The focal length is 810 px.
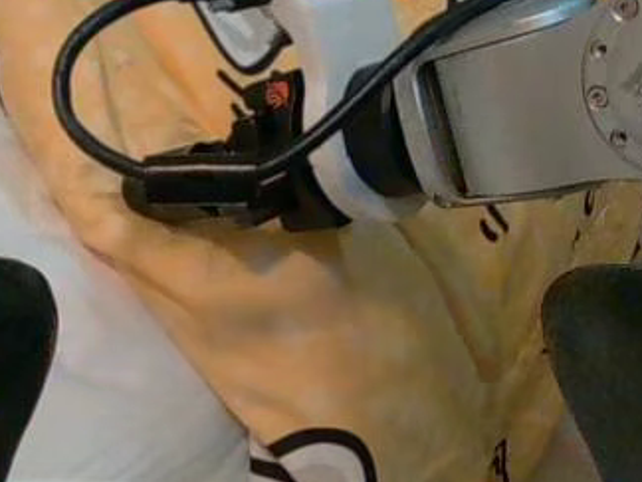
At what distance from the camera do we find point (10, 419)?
0.287 feet

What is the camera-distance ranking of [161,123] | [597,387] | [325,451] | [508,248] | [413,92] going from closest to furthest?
1. [597,387]
2. [413,92]
3. [325,451]
4. [161,123]
5. [508,248]

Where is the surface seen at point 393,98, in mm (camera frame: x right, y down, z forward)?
(22, -44, 254)

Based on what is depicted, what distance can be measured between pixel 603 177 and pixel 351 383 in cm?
13.1

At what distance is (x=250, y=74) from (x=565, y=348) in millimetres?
319

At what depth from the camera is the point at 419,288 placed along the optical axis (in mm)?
361

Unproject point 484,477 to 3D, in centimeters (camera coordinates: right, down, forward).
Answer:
(8.7, 12.7, 45.2)

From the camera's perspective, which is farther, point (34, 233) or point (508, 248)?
point (508, 248)

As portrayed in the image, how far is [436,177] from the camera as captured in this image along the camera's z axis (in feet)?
0.829

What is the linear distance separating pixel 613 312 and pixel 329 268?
0.234 meters

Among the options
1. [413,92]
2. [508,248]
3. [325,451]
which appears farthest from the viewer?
[508,248]

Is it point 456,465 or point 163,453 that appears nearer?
point 163,453

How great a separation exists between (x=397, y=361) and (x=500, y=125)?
5.05 inches

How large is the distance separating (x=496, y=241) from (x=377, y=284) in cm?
10.4

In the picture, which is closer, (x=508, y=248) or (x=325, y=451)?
(x=325, y=451)

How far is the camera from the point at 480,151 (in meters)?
0.243

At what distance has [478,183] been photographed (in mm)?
247

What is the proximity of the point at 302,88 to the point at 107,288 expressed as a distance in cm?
12.1

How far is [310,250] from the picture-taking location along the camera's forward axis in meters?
0.327

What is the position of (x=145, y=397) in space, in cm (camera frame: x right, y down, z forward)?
(-6.7, 6.0, 30.8)

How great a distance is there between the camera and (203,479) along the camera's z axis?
30.8 centimetres

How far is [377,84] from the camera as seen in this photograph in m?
0.248

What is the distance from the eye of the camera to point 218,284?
311mm
